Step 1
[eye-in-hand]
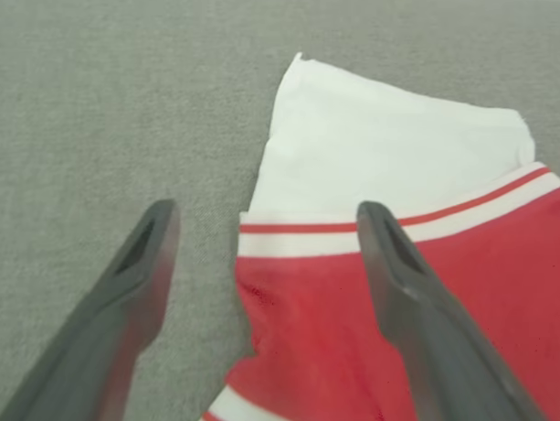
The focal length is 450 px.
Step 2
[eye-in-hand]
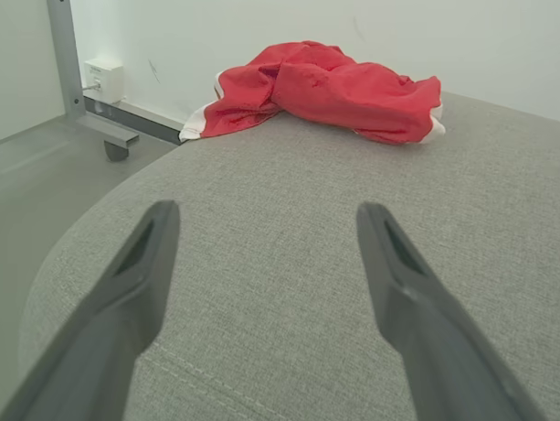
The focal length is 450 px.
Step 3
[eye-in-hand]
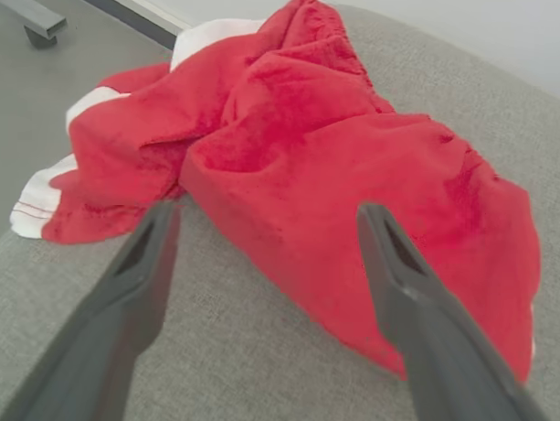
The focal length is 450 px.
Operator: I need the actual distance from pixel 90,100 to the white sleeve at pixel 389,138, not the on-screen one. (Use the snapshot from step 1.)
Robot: The estimated distance from the white sleeve at pixel 389,138 to pixel 90,100 is 0.151 meters.
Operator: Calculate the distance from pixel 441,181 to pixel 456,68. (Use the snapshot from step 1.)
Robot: The distance from pixel 441,181 to pixel 456,68 is 0.100 meters.
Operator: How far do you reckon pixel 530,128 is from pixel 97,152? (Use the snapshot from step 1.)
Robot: distance from pixel 530,128 to pixel 97,152 is roughly 0.237 meters
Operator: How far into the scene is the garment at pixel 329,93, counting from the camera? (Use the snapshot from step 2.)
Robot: The range from the camera to the garment at pixel 329,93 is 0.381 meters.
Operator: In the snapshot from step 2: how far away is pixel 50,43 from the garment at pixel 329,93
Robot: The straight-line distance between the garment at pixel 329,93 and pixel 50,43 is 0.761 meters.
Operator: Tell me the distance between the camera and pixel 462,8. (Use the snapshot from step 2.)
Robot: The distance from the camera to pixel 462,8 is 0.670 meters.
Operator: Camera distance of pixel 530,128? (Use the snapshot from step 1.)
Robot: By my estimate, pixel 530,128 is 0.262 meters from the camera.
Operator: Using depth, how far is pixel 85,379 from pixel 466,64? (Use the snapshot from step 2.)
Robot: The real-world distance between pixel 85,379 and pixel 466,64 is approximately 0.762 meters.
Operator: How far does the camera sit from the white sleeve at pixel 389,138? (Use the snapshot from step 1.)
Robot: The estimated depth of the white sleeve at pixel 389,138 from the camera is 0.233 meters.
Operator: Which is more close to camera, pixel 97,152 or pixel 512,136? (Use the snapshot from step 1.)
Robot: In the depth comparison of pixel 97,152 and pixel 512,136, the closer one is pixel 97,152.
